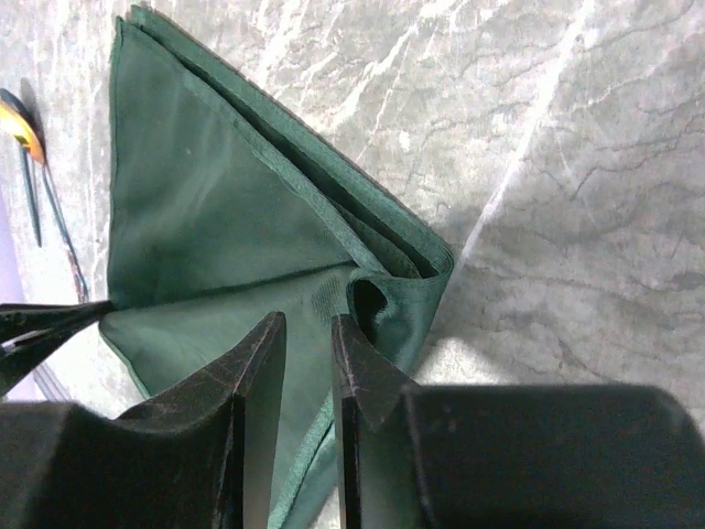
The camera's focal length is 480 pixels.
The extra depth of the spot at (171, 231) over the spot at (620, 309) is 144 millimetres.
Depth comparison of the spot at (443, 45) and the spot at (224, 53): the farther is the spot at (224, 53).
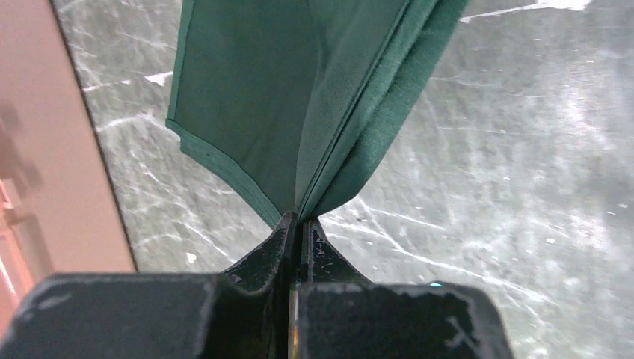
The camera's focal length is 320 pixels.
The extra depth of the spot at (192, 159) over the spot at (246, 304) is 255 millimetres.
Depth comparison of the spot at (431, 109) and the spot at (190, 205): the farther is the spot at (190, 205).
